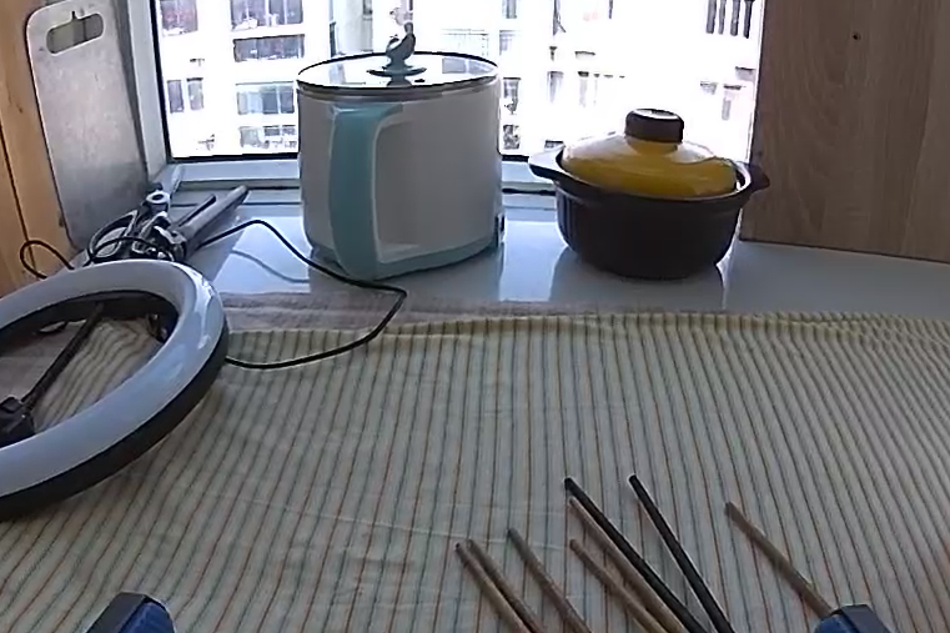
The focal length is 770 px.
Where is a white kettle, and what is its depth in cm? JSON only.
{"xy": [402, 137], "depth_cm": 52.3}
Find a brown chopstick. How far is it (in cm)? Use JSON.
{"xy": [471, 554], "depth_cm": 35.0}
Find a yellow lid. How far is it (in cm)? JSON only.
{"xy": [644, 160], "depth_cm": 56.6}
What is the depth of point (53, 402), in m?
0.420
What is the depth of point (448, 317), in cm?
53.7
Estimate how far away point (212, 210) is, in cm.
66.2
